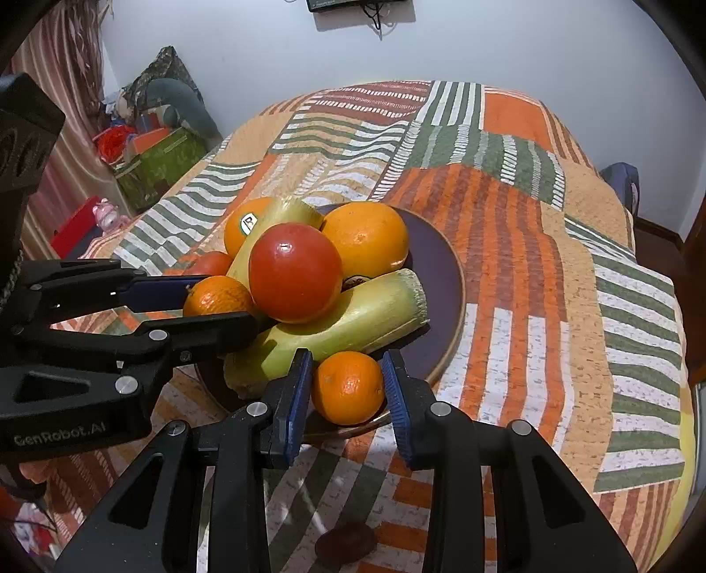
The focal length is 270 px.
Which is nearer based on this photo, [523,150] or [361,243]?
[361,243]

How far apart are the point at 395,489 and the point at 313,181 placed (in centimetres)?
32.0

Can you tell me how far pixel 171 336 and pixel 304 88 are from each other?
1.349m

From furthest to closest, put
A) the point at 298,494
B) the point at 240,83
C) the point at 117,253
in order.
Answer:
the point at 240,83, the point at 117,253, the point at 298,494

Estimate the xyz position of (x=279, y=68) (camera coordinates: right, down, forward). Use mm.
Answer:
(-308, -1055, 939)

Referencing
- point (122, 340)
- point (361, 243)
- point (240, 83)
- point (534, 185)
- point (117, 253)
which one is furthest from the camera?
point (240, 83)

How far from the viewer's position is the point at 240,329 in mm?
115

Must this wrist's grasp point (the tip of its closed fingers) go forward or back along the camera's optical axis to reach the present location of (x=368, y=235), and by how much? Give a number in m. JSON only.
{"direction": "forward", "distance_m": 0.027}

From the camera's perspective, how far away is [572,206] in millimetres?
228

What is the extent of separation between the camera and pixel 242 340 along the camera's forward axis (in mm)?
117

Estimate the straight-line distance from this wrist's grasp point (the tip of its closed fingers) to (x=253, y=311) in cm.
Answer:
5.7

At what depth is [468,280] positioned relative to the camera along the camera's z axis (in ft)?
0.565

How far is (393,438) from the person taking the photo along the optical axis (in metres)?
0.119

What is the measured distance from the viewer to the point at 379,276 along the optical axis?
5.93 inches

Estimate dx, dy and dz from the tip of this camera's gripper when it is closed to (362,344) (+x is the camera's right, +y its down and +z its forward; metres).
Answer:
(0.008, -0.010, 0.007)

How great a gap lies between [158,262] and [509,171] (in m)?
0.422

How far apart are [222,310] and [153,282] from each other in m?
0.041

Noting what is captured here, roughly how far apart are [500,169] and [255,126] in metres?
0.407

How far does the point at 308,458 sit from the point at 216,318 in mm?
84

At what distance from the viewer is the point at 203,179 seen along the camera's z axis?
369 millimetres

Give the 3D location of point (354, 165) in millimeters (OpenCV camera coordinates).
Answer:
(11, -148, 296)

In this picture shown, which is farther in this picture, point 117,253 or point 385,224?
point 117,253

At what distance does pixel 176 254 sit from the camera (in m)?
0.284

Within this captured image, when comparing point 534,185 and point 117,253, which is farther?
point 117,253

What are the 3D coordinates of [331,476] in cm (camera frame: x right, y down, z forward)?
(-0.7, 9.1, 11.2)

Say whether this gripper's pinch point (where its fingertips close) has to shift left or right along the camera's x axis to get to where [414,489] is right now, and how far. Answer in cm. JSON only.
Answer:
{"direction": "right", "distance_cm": 3.2}

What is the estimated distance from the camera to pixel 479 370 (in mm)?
131
